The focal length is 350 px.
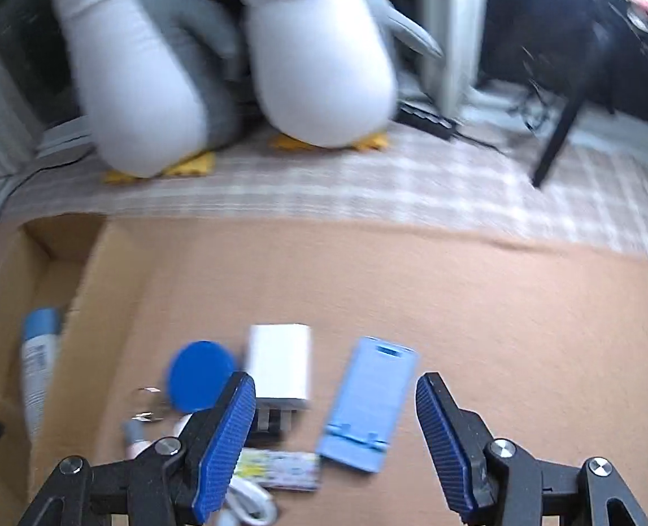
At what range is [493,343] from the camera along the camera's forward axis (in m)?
0.199

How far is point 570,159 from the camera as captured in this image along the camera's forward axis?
0.910ft

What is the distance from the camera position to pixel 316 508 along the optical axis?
16.3cm

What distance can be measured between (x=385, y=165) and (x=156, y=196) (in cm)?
22.5

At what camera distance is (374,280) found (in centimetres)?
23.5

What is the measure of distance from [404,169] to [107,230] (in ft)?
0.787

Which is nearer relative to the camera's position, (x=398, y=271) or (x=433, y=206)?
(x=398, y=271)

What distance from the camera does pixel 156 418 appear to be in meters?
0.201

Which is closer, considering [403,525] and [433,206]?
[403,525]

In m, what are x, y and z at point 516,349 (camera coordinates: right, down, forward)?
(0.123, 0.054, 0.195)

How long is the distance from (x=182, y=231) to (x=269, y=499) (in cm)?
22.3

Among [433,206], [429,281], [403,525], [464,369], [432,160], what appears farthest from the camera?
[432,160]

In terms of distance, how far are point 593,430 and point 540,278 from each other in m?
0.116

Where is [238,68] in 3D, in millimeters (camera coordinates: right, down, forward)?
(-78, -178, 274)

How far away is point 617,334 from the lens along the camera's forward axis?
0.603ft

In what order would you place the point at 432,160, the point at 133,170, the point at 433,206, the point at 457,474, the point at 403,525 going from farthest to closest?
the point at 133,170
the point at 432,160
the point at 433,206
the point at 403,525
the point at 457,474

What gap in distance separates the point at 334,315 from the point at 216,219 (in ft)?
0.444

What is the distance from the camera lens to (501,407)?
0.583 feet

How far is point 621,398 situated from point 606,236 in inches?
5.48

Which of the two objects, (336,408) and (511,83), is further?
(511,83)

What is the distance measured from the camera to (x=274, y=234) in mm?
267

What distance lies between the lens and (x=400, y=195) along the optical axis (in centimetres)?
27.3

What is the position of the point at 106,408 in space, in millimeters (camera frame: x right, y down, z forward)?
(-166, 106, 209)
